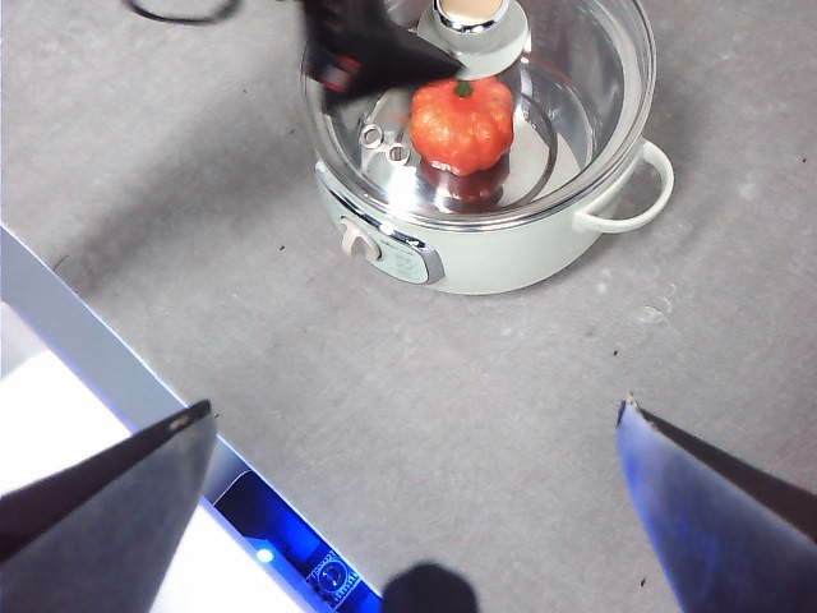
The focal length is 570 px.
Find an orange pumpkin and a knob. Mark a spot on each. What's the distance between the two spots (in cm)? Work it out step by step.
Orange pumpkin: pixel (461, 118), depth ≈ 41.7 cm
Knob: pixel (355, 242), depth ≈ 40.9 cm
Offset in the image plane ≈ 11.8 cm
Depth offset = 41.7 - 40.9 = 0.8 cm
Distance = √(offset in the image plane² + depth offset²) = √(11.8² + 0.8²) = 11.8 cm
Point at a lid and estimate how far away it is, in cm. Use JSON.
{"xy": [575, 60], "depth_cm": 44.6}
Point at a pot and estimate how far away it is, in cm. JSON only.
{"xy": [494, 230], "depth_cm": 36.1}
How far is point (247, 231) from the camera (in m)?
0.531
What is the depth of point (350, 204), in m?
0.393
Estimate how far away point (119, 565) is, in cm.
8.1
